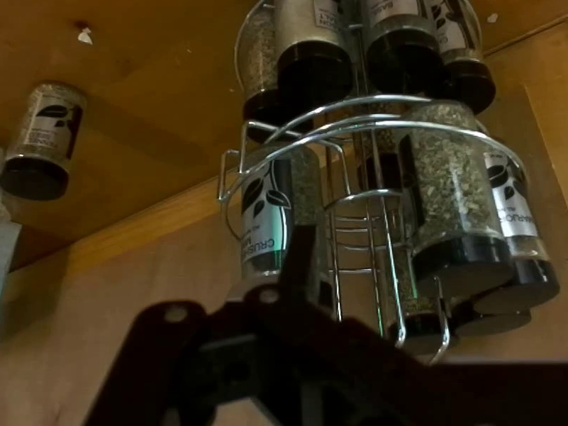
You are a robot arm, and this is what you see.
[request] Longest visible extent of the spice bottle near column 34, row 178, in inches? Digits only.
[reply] 3.9
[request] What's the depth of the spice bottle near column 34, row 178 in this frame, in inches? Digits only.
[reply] 15.6
